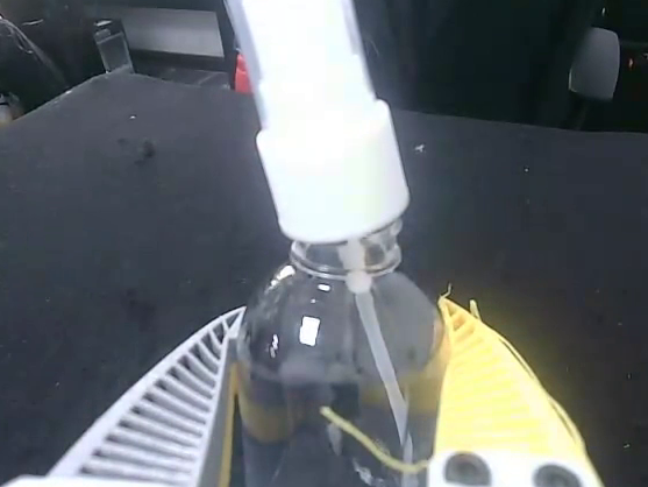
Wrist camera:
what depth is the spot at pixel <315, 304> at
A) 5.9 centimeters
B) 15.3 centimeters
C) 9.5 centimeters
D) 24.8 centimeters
C
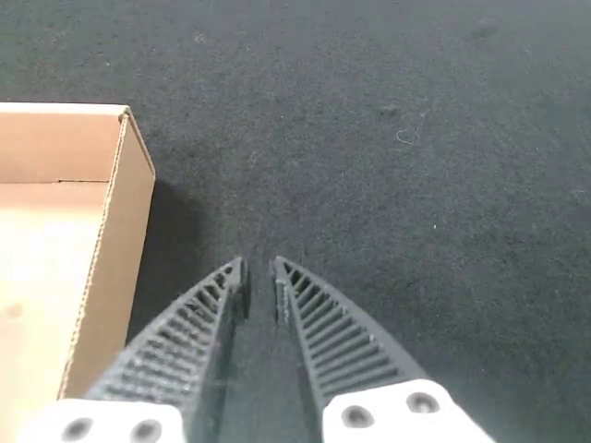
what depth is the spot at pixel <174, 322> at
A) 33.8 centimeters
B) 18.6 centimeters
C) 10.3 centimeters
C
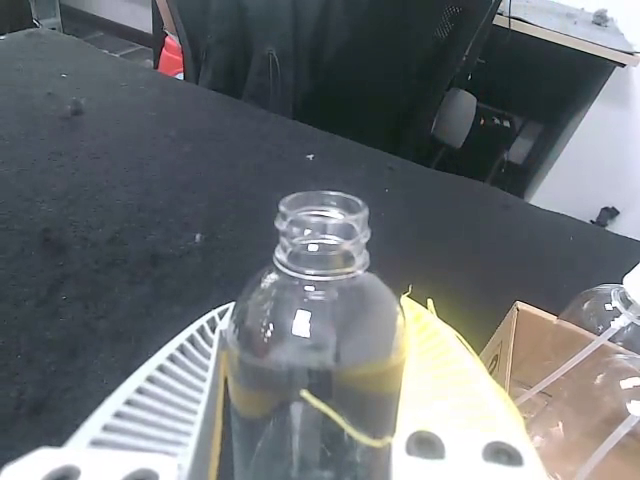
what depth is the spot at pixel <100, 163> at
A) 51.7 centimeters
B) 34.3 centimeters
B
